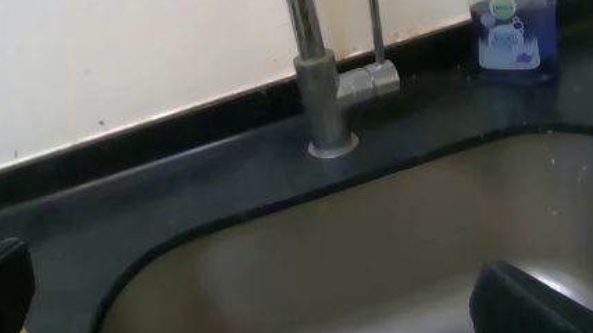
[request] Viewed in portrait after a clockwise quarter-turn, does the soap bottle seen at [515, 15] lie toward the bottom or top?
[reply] bottom
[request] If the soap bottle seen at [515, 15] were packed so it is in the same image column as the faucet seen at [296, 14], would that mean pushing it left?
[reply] yes
